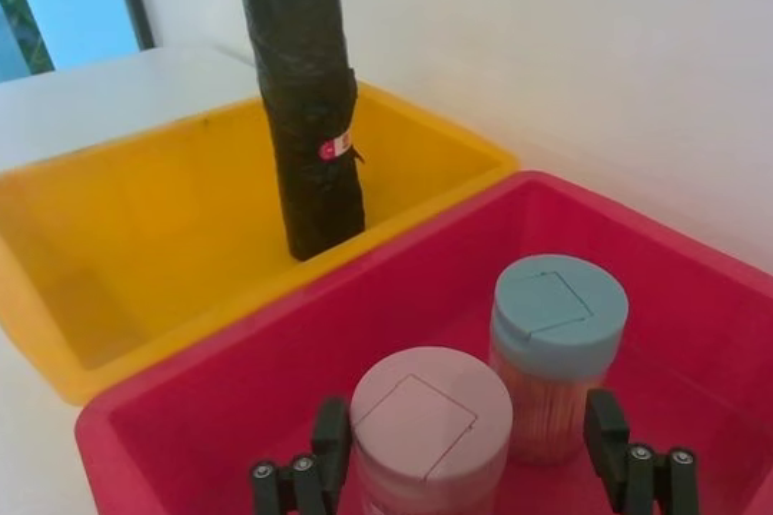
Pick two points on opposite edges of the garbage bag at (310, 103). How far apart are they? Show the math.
Real span ≈ 4.7 cm
Edge pixels: (266, 111), (357, 96)
Span in the image = √((357 - 266)² + (111 - 96)²) = 92 px
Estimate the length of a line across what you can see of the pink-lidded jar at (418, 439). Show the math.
Real span ≈ 4.5 cm
Edge pixels: (355, 449), (511, 425)
Span in the image = √((511 - 355)² + (449 - 425)²) = 158 px
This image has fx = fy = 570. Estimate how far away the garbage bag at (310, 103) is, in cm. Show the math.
Distance = focal length × real span / span in the image = 570 × 4.7 / 92 = 29.1 cm
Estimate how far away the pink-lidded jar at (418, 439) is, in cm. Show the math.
Distance = focal length × real span / span in the image = 570 × 4.5 / 158 = 16.2 cm
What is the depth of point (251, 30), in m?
0.26
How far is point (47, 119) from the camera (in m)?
0.49
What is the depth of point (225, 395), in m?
0.22
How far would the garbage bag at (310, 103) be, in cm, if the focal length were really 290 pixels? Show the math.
Distance = focal length × real span / span in the image = 290 × 4.7 / 92 = 14.8 cm
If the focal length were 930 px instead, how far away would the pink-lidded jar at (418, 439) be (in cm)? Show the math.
Distance = focal length × real span / span in the image = 930 × 4.5 / 158 = 26.5 cm
